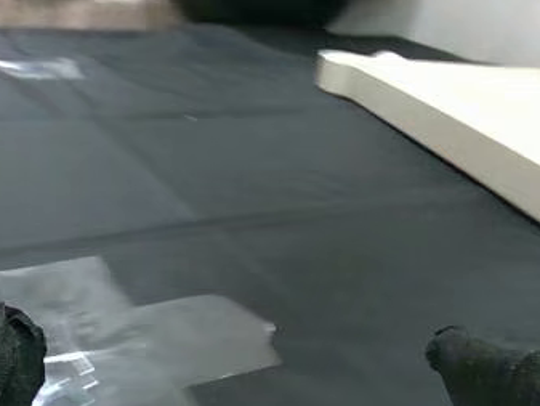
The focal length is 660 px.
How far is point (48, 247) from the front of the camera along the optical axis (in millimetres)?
335

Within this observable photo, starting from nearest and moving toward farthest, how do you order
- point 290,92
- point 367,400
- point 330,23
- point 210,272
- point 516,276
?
point 367,400 < point 210,272 < point 516,276 < point 290,92 < point 330,23

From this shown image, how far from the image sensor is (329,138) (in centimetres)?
57.7

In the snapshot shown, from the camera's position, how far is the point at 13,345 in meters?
0.086

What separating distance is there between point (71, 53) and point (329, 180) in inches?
14.69

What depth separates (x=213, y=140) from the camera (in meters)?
0.526

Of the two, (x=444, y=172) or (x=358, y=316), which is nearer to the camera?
(x=358, y=316)

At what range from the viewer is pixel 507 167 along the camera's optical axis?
506 mm

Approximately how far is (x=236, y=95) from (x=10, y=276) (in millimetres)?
387

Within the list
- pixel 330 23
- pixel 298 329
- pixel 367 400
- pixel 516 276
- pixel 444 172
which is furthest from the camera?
pixel 330 23

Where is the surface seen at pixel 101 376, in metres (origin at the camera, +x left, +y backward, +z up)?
(0.066, -0.251, -0.069)

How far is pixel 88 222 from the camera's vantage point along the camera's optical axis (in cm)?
36.8

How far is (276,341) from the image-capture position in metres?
0.293

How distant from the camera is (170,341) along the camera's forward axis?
280 mm

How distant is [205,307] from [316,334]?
53 millimetres

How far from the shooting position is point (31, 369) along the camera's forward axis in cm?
9.3

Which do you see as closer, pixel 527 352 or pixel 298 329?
pixel 527 352

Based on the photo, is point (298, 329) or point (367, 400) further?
point (298, 329)

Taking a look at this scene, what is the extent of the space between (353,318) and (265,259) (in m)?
0.065

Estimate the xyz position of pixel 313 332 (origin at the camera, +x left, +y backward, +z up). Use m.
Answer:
(-0.020, -0.304, -0.060)

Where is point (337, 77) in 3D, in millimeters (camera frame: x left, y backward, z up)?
(-71, -725, 132)

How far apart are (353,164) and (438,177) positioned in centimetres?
6.7

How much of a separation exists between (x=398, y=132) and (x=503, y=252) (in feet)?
0.751
